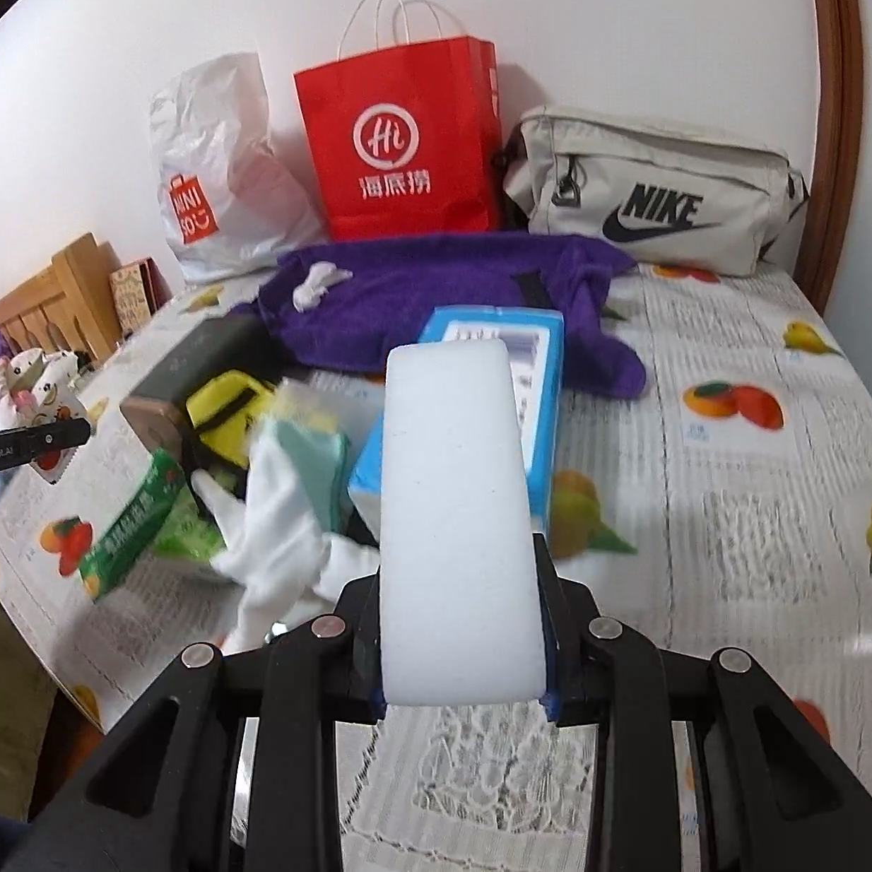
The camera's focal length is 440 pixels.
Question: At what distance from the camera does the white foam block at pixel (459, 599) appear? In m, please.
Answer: 0.079 m.

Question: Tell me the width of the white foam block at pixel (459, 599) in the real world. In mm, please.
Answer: 31 mm.

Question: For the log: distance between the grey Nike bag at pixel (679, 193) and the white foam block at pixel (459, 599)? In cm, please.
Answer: 48.8 cm.

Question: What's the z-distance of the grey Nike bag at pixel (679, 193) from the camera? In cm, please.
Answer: 38.7 cm.

